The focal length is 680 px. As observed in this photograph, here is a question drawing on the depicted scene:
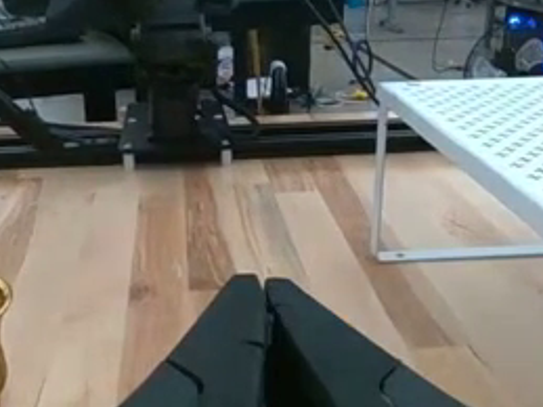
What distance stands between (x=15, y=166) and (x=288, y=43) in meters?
0.560

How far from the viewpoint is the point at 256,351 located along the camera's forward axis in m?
0.079

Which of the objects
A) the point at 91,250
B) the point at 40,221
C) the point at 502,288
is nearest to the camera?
the point at 502,288

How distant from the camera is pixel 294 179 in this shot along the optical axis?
695 millimetres

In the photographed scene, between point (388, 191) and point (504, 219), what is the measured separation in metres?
0.106

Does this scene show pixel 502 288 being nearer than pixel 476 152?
No

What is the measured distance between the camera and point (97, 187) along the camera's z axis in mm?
666

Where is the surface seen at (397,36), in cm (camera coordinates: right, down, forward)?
(69.8, -94.3, 392.9)

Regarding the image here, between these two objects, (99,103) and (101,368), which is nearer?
(101,368)

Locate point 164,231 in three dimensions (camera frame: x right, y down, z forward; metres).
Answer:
(-0.092, 0.024, 0.574)

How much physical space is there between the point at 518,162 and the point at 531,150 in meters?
0.022

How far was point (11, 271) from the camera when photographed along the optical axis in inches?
19.81

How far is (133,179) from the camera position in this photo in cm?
69.2

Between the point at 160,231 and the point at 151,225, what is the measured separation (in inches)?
0.68

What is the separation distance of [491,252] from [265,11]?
0.678 m

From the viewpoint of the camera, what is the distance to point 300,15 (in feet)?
3.671

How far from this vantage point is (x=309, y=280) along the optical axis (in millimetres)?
501

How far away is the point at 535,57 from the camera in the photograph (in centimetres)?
362.5

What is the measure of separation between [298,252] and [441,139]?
0.622 feet

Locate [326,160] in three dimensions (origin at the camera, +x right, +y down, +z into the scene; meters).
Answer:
(0.056, -0.046, 0.744)

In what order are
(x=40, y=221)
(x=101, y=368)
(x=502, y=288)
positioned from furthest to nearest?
1. (x=40, y=221)
2. (x=502, y=288)
3. (x=101, y=368)

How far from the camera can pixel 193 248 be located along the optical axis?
1.788ft

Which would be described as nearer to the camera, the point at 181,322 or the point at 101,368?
the point at 101,368
